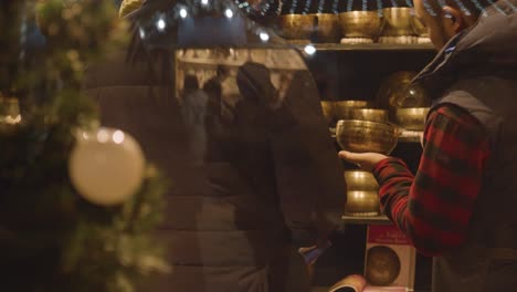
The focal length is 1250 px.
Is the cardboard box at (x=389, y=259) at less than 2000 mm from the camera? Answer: Nope
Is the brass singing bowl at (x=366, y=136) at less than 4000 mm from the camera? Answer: Yep
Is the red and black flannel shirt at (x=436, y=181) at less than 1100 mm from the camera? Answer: Nope
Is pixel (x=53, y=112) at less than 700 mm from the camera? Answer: Nope
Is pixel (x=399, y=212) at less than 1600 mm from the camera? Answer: Nope
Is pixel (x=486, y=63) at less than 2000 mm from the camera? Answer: Nope
